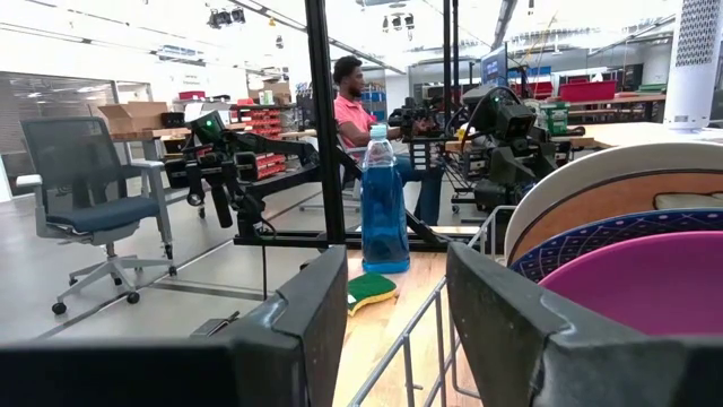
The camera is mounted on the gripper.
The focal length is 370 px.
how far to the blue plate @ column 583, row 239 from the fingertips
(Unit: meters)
0.145 m away.
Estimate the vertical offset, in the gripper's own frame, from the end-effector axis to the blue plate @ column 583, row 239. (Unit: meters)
The gripper should go 0.034 m down.
